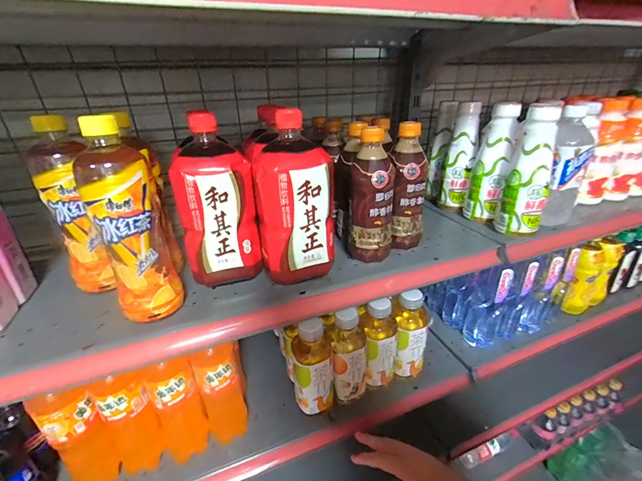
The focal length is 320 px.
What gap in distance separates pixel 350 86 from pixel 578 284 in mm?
690

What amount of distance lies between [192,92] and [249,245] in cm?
29.2

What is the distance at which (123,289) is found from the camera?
0.346 meters

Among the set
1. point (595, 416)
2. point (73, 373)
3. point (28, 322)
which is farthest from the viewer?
point (595, 416)

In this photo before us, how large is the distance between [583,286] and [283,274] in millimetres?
750

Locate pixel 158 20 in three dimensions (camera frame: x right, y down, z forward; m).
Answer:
(-0.228, -0.309, 0.446)

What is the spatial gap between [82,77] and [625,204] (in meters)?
1.039

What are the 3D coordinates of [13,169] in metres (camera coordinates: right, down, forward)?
(-0.465, -0.108, 0.479)

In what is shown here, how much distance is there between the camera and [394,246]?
1.628 feet

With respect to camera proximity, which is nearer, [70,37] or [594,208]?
[70,37]

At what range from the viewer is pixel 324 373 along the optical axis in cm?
51.6

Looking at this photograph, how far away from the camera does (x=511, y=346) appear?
2.253ft

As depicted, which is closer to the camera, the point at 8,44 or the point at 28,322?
the point at 28,322

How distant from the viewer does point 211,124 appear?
1.210ft

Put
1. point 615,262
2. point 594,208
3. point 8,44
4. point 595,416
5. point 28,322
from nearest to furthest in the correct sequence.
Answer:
1. point 28,322
2. point 8,44
3. point 594,208
4. point 615,262
5. point 595,416

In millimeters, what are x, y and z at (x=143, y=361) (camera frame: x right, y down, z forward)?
(-201, 137, 359)

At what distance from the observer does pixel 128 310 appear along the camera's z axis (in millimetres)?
352

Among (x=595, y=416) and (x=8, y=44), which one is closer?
(x=8, y=44)

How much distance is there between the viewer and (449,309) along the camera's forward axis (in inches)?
30.26

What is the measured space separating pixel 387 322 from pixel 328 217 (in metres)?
0.255

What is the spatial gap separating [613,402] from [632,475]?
310 millimetres

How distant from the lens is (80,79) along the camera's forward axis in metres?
0.459

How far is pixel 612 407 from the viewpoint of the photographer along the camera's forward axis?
1154 mm
